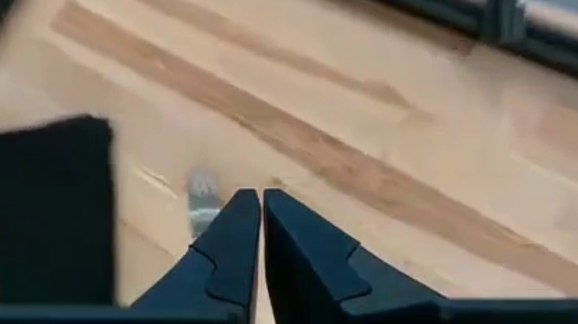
Of the pair point (187, 211) and point (347, 241), the one farther out is point (187, 211).
The distance between the lens and point (115, 154) is 37.7 centimeters.
The distance from the camera to point (383, 118) comes out to 34.3 centimeters.
The distance from the camera to point (493, 118) is 32.9 centimeters.
The Euclidean distance from point (493, 118) to point (187, 211) measures 22.9 centimeters.
